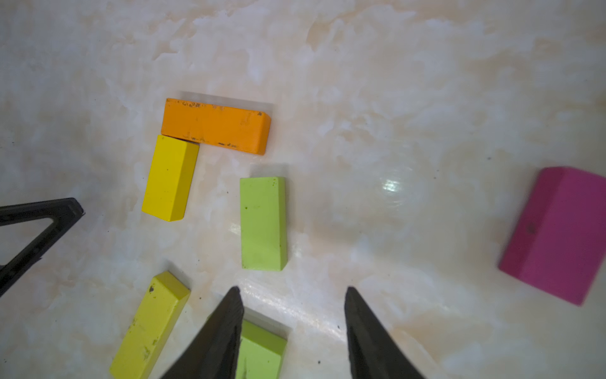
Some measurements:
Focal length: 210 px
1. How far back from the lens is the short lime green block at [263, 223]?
144 mm
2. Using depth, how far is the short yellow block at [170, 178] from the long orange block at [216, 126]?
53 mm
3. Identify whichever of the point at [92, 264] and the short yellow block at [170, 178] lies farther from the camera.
the point at [92, 264]
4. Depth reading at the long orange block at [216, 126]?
156 mm
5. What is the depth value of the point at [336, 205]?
148 mm
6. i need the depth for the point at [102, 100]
204 mm
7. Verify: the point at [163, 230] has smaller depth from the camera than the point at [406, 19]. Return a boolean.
false
